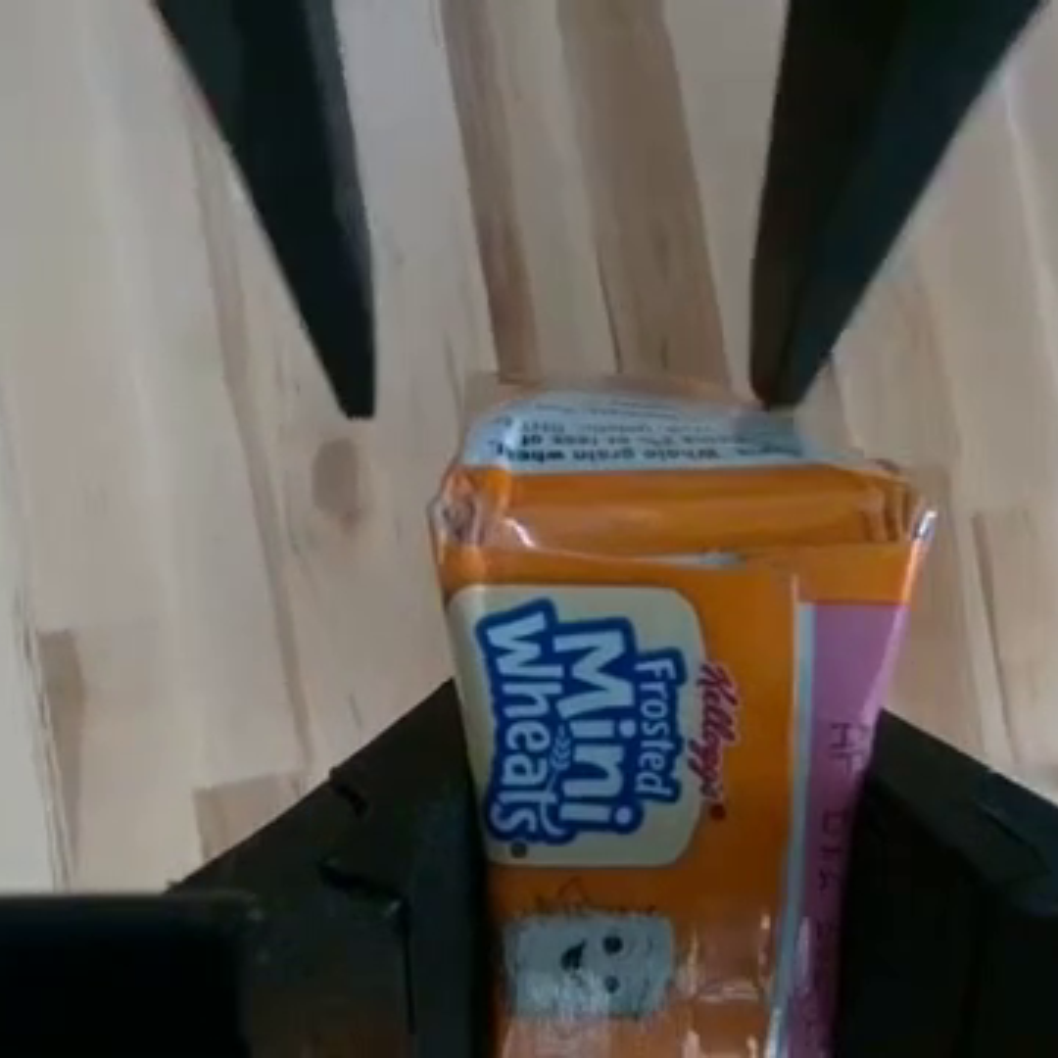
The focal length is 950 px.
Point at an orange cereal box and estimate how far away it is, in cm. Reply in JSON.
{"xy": [683, 556], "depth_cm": 7.5}
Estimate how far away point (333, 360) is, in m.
0.112
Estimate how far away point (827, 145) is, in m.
0.107
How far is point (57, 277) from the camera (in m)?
0.339
